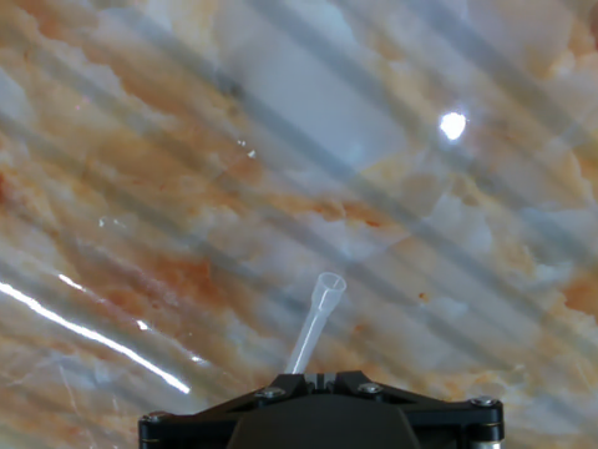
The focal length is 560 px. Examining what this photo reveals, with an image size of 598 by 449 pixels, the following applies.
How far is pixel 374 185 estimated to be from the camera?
0.902 ft

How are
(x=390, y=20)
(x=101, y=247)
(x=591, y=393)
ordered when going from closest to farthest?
(x=390, y=20) < (x=101, y=247) < (x=591, y=393)

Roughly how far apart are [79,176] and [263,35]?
117 mm

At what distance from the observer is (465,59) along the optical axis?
24.3cm

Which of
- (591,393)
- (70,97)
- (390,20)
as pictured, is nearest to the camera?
(390,20)

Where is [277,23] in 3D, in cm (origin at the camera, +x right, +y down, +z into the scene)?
(-0.9, -8.6, 24.3)

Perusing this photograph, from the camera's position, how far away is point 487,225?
0.919 ft

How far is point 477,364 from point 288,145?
0.171 m

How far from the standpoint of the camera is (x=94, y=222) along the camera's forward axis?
29.9cm

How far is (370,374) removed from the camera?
33.3 cm

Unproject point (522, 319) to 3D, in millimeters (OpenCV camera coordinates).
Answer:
(124, 53, 306)

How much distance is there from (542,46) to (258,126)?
0.130m

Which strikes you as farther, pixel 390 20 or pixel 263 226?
pixel 263 226

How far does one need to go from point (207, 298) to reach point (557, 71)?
0.210 m

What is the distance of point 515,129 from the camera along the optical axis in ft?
0.839

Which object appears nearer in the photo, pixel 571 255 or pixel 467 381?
pixel 571 255

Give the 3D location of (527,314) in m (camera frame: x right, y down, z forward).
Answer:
(0.126, 0.050, 0.304)

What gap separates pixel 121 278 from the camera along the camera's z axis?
314 millimetres

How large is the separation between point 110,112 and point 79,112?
0.58 inches

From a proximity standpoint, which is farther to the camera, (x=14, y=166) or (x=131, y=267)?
(x=131, y=267)

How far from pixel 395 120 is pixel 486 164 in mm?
49

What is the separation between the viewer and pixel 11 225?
0.995ft

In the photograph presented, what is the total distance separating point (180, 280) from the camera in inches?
12.27
